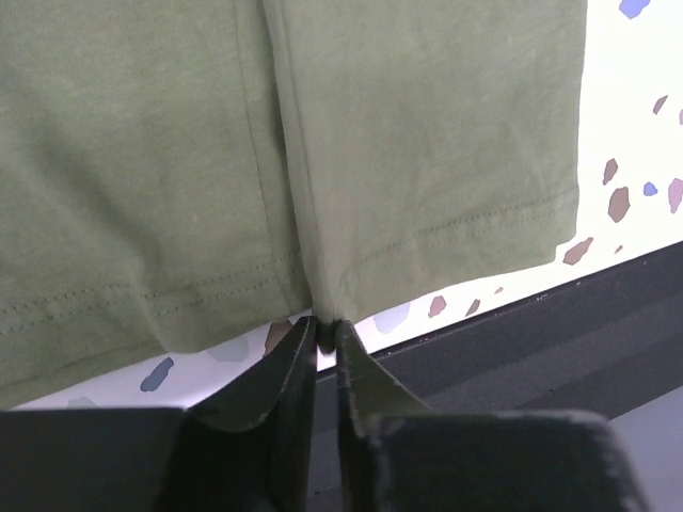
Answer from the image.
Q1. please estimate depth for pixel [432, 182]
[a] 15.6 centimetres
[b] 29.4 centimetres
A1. [a] 15.6 centimetres

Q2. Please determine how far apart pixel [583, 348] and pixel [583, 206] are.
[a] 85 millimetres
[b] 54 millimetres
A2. [a] 85 millimetres

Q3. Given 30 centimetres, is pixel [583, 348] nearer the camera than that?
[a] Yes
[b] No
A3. [a] Yes

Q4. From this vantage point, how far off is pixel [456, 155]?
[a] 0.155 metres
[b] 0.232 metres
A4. [a] 0.155 metres

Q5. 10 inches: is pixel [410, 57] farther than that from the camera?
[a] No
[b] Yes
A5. [a] No

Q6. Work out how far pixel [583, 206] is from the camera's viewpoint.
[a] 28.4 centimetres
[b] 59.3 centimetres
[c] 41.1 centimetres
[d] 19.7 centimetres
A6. [d] 19.7 centimetres

